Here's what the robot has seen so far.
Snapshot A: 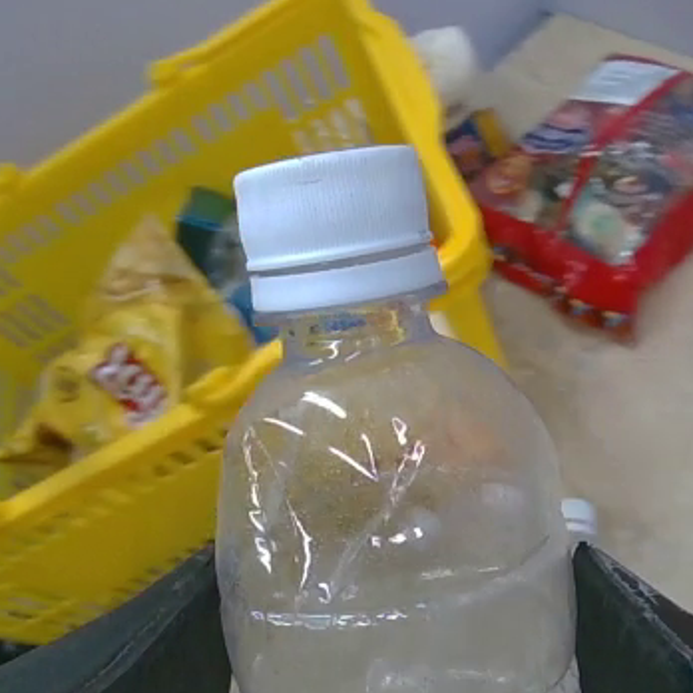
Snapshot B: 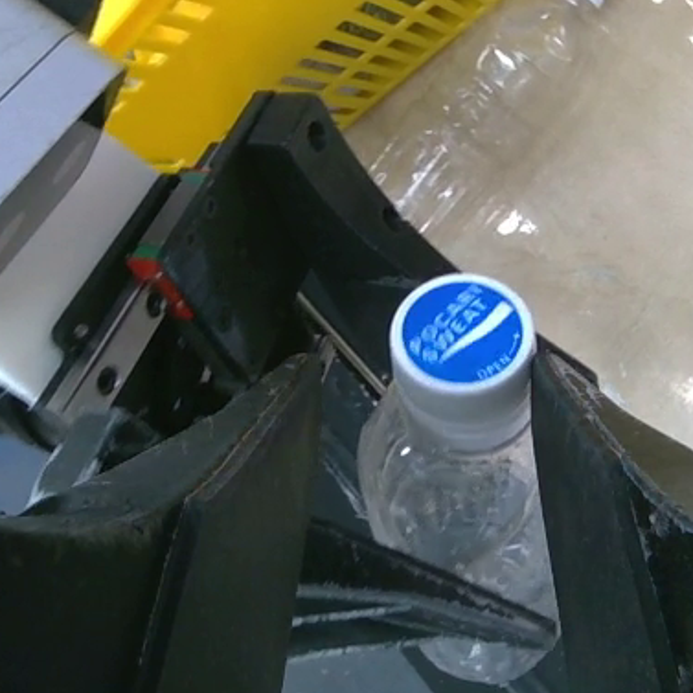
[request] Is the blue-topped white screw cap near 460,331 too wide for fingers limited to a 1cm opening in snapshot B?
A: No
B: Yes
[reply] B
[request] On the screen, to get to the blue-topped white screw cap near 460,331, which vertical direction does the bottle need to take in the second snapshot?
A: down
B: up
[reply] B
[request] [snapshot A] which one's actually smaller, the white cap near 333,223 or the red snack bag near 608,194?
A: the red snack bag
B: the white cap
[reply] B
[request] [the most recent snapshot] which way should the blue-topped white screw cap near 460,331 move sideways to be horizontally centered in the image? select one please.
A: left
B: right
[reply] A
